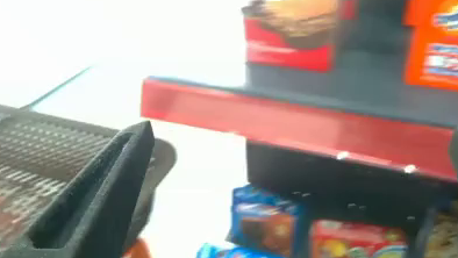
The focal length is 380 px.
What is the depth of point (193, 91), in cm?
37.0
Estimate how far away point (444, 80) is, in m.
0.360
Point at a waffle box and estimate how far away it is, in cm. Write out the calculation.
Location: (292, 8)
Opposite edges: (248, 2), (341, 9)
Size in pixels = sqrt((341 - 248)^2 + (9 - 2)^2) = 93 px
Actual size ≈ 8.9 cm
Distance from the camera = focal length * actual size / size in pixels = 380 * 8.9 / 93 = 36.4 cm
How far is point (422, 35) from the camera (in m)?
0.343
